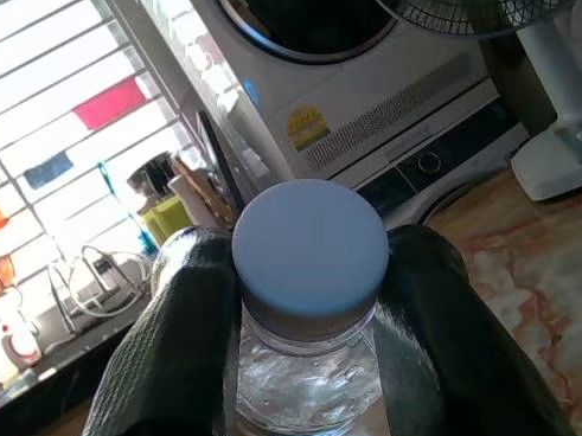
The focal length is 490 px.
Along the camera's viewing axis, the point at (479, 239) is 69.1 centimeters out.
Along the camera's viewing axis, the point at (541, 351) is 39.0 centimeters out.
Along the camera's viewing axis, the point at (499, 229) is 68.9 centimeters out.
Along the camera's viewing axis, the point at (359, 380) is 11.6 centimeters out.
